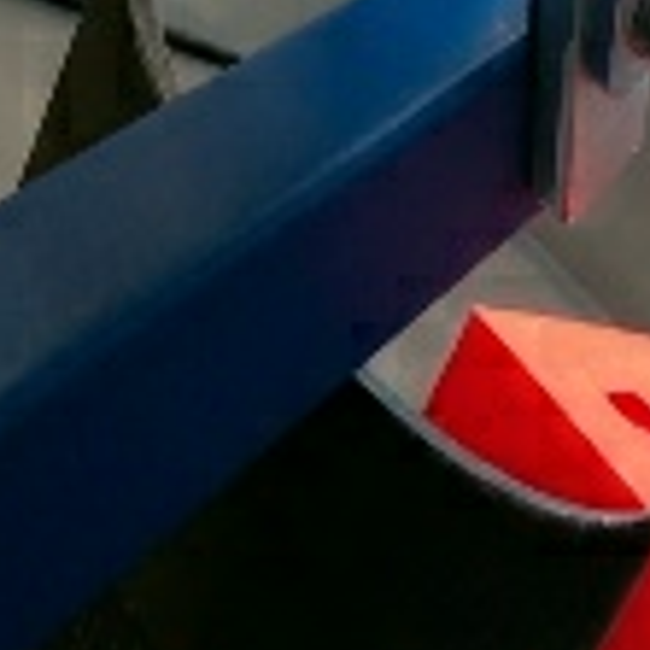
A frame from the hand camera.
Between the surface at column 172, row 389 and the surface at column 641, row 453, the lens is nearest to the surface at column 172, row 389.
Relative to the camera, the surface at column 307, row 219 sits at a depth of 11 cm.
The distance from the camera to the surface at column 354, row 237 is 12 cm.
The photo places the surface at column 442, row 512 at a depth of 13 cm.
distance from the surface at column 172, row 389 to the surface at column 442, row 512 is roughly 4 cm
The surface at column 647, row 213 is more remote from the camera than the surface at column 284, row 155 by 42 cm.
